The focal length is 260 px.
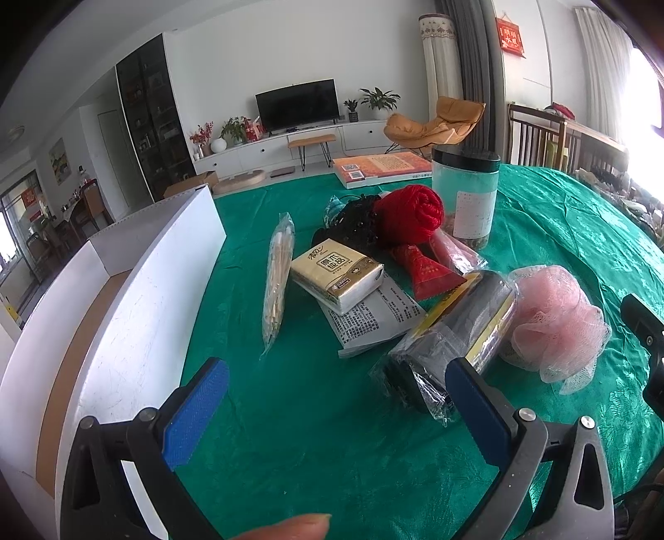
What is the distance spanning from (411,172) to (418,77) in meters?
2.71

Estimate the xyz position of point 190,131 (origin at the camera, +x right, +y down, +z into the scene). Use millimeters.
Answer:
(-1728, -1818, 2264)

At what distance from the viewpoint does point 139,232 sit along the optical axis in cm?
34.7

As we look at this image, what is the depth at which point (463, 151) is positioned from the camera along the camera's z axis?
0.23 metres

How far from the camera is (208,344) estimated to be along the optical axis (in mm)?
234

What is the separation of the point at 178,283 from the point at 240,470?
0.637 ft

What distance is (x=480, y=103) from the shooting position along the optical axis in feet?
4.84

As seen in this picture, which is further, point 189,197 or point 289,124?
point 289,124

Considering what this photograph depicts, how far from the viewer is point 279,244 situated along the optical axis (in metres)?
0.24

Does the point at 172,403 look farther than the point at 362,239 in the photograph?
No

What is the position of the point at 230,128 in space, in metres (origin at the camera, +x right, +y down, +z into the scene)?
(-1.206, -1.784, 2.332)

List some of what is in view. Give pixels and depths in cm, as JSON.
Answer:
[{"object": "glossy tissue pack", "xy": [338, 274], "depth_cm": 21.6}, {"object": "white box", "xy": [136, 315], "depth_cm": 16.0}, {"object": "crinkly plastic-wrapped dark roll", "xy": [453, 345], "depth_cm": 13.1}, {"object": "tight red yarn ball", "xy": [410, 213], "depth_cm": 22.8}]

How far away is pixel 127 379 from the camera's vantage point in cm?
13.1

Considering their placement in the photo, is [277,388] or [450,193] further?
[450,193]

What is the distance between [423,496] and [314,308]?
192mm

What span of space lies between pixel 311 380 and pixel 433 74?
9.956ft

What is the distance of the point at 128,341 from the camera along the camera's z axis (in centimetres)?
14.4

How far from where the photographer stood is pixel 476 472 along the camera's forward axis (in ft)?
0.38
